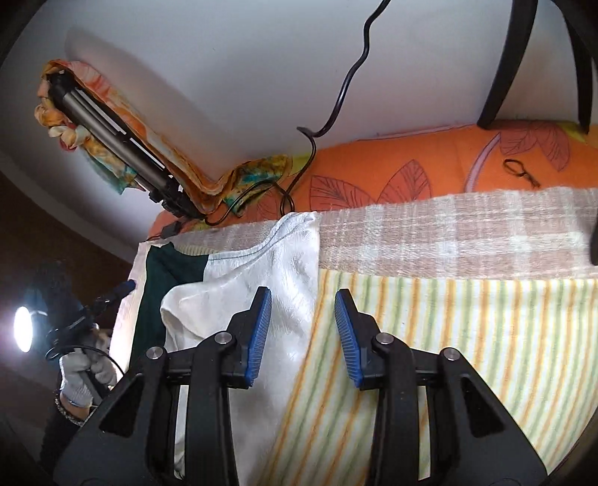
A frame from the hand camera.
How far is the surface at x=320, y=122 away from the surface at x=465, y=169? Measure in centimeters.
The surface at x=320, y=122 and the surface at x=465, y=169 sit about 11.8 centimeters from each other.
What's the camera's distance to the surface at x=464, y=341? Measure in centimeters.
The surface at x=464, y=341 has a depth from the camera of 6.9 centimeters.
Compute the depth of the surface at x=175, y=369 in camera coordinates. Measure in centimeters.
The surface at x=175, y=369 sits 6.4 centimeters from the camera.
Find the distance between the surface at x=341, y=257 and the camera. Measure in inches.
The camera sees the surface at x=341, y=257 at a depth of 5.1 inches.
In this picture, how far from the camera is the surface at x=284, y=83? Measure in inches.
The camera sees the surface at x=284, y=83 at a depth of 5.7 inches.
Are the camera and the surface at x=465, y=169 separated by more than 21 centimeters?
No
